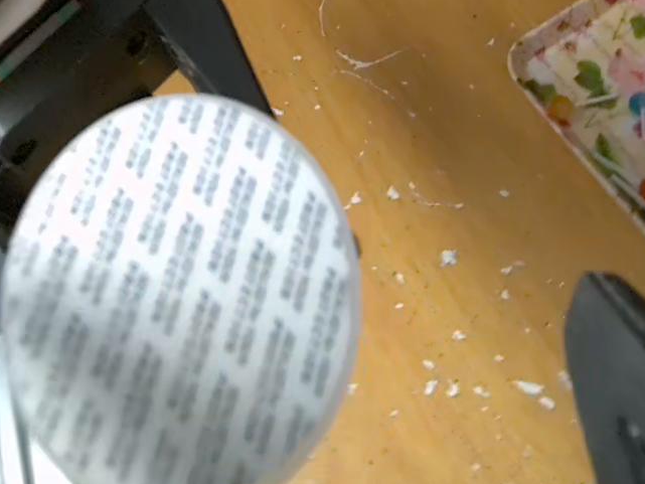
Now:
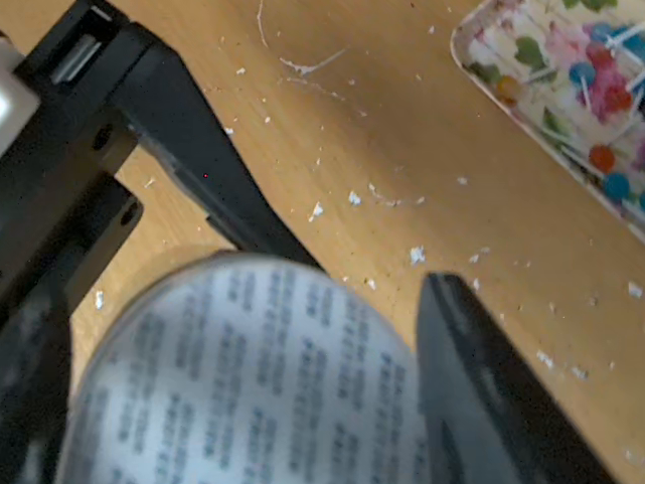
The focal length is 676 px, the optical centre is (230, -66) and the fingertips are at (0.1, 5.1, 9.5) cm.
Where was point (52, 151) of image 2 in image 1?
[89, 42]
